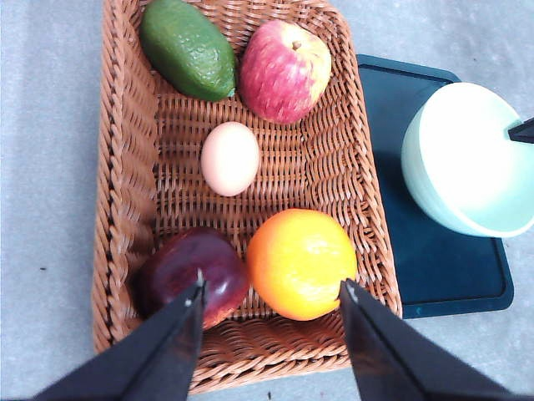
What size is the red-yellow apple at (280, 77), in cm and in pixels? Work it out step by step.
Actual size ≈ 7.5 cm
Edge pixels: (261, 117), (304, 30)
Apparent size = √((304 - 261)² + (117 - 30)²) = 97 px
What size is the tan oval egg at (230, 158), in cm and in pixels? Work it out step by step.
Actual size ≈ 5.6 cm
Edge pixels: (230, 122), (230, 195)
Apparent size = 195 - 122 = 73 px
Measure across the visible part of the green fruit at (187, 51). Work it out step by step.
Actual size ≈ 5.4 cm
Edge pixels: (164, 76), (213, 25)
Apparent size = √((213 - 164)² + (76 - 25)²) = 71 px
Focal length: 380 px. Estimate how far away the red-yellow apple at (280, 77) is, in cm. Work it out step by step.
Distance from the camera = focal length · actual size / apparent size = 380 · 7.5 / 97 = 29.4 cm
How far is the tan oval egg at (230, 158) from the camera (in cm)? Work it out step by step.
Distance from the camera = focal length · actual size / apparent size = 380 · 5.6 / 73 = 29.2 cm
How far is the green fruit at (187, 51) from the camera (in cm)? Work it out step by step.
Distance from the camera = focal length · actual size / apparent size = 380 · 5.4 / 71 = 28.9 cm
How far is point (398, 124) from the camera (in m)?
0.405
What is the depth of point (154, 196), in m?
0.281
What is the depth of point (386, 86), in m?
0.414
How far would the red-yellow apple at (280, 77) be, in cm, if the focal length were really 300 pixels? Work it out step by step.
Distance from the camera = focal length · actual size / apparent size = 300 · 7.5 / 97 = 23.2 cm
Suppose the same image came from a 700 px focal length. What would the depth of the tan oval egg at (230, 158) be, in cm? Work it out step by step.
Distance from the camera = focal length · actual size / apparent size = 700 · 5.6 / 73 = 53.7 cm
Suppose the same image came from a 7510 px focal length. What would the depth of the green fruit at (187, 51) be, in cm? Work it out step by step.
Distance from the camera = focal length · actual size / apparent size = 7510 · 5.4 / 71 = 571.2 cm
